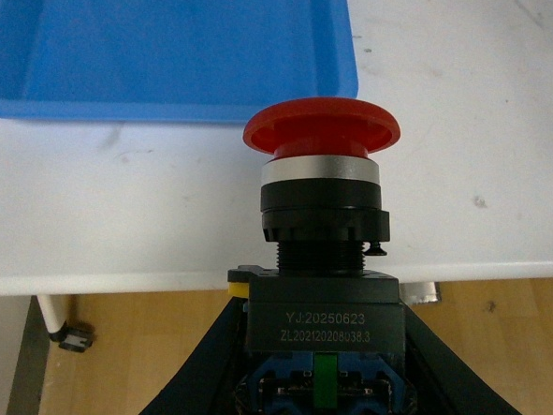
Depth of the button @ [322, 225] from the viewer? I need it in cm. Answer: 7.5 centimeters or so.
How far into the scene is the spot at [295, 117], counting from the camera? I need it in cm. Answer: It's roughly 7.8 centimeters from the lens.
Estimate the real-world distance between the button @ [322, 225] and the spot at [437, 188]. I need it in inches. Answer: I'd say 9.7 inches.
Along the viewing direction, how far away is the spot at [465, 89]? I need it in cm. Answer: 33.0 centimeters.
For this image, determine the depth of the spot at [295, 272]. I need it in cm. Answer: That's 7.8 centimeters.
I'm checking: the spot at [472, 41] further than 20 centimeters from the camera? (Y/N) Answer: Y.
